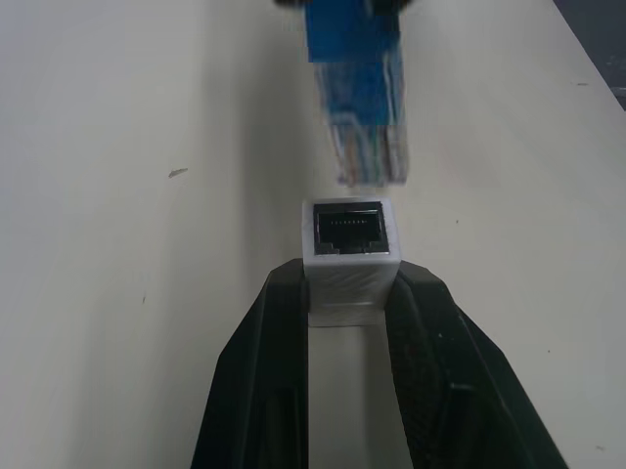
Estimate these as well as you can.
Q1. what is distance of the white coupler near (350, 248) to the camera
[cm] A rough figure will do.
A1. 8 centimetres

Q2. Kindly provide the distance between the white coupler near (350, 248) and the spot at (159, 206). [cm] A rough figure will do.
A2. 7 centimetres

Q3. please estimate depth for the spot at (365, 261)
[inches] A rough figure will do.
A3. 3 inches

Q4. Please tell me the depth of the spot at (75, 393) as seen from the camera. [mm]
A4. 97 millimetres

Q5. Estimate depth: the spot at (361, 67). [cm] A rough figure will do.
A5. 8 centimetres

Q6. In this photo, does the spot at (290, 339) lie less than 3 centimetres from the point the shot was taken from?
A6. no

